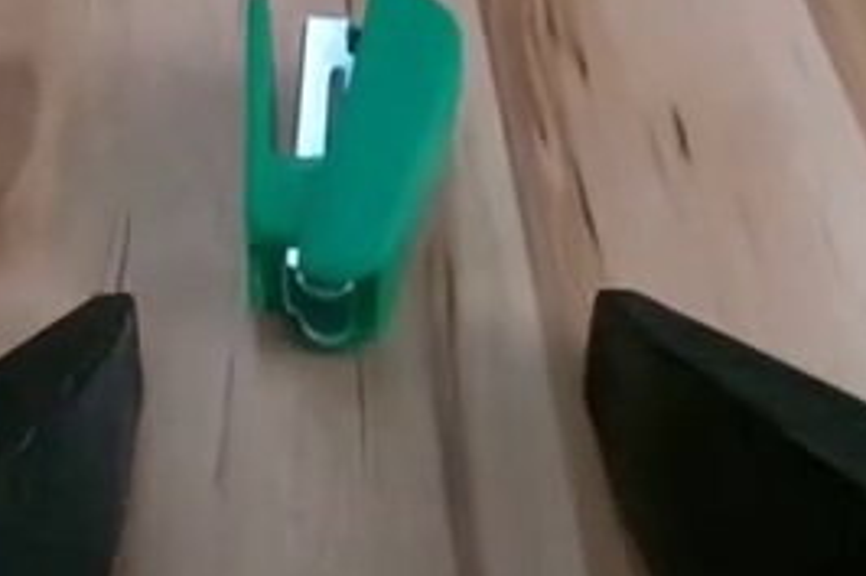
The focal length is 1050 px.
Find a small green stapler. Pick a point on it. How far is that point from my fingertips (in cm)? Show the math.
Where the fingertips would meet: at (380, 333), depth ≈ 10.9 cm
Small green stapler: at (349, 154), depth ≈ 10.4 cm
Forward = object depth − fingertip depth = 10.4 − 10.9 = -0.5 cm
Right of the fingertips ≈ -0.4 cm
Down from the fingertips ≈ -1.8 cm
Distance = √(forward² + right² + down²) = √((-0.5)² + (-0.4)² + (-1.8)²) = 1.9 cm
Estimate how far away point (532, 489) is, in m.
0.102
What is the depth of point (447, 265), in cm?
11.5
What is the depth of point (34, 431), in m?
0.074
